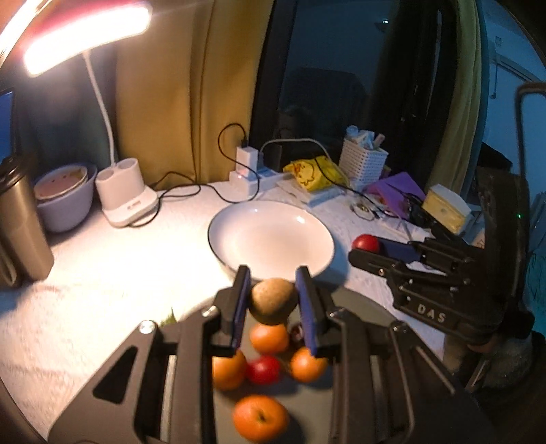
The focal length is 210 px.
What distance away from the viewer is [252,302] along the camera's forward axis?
98mm

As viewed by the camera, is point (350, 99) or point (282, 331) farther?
point (350, 99)

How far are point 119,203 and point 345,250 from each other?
1.306 feet

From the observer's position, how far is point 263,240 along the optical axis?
0.31 metres

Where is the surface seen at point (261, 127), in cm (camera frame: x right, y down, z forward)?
(-2.6, -22.7, 48.0)

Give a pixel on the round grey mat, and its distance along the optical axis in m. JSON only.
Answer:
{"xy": [362, 307], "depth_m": 0.236}

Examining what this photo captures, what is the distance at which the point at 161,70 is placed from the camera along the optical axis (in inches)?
9.17

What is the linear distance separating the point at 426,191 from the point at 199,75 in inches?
40.48

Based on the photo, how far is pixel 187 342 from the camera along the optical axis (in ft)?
0.19

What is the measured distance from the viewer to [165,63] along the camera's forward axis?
22.6 centimetres

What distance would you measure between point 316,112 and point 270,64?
22.8 cm

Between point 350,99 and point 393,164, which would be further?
point 393,164

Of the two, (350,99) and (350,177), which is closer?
(350,177)

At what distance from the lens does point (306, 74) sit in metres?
0.46

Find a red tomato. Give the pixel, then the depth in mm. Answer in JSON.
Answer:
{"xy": [263, 371], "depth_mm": 142}

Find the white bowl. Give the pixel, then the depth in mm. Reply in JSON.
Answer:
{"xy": [271, 236], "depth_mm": 323}

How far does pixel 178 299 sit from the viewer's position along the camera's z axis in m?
0.21

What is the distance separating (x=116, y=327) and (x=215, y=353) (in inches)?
7.40

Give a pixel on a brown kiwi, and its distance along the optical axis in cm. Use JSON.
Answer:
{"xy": [272, 301], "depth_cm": 9.5}

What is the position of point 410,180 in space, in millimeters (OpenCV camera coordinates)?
(405, -117, 510)

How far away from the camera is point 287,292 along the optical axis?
0.10m
